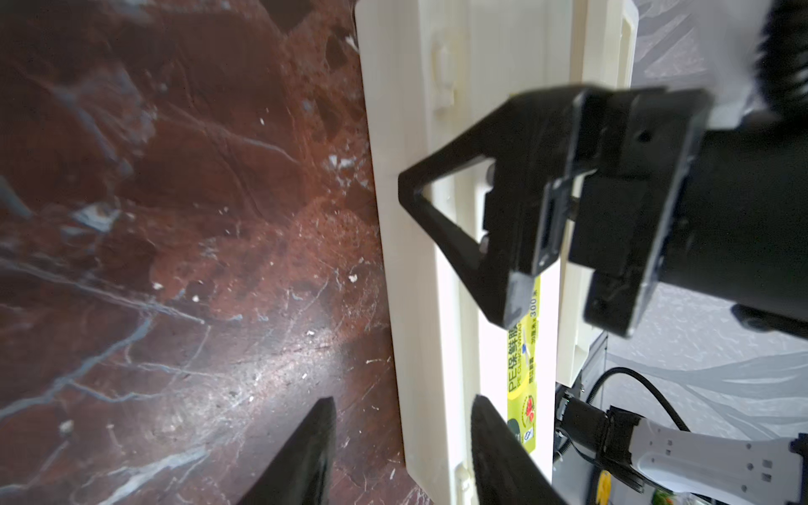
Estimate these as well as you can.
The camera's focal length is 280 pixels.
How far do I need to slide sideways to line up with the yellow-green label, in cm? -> Right 7.5 cm.
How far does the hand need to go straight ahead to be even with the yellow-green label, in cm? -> 7.2 cm.
